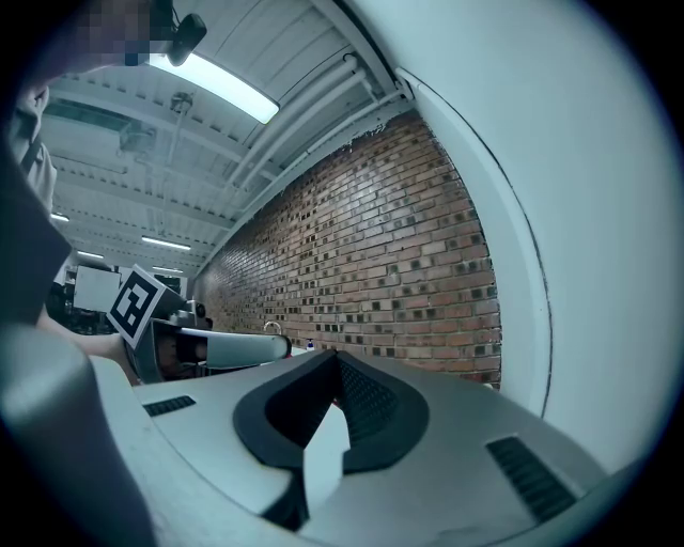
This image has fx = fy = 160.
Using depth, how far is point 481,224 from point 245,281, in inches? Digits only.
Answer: 87.3
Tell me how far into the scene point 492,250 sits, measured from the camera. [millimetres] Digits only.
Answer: 512
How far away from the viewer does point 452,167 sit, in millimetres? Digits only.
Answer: 684
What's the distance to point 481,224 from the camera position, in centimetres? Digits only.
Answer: 58.0
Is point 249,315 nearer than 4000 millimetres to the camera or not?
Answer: yes
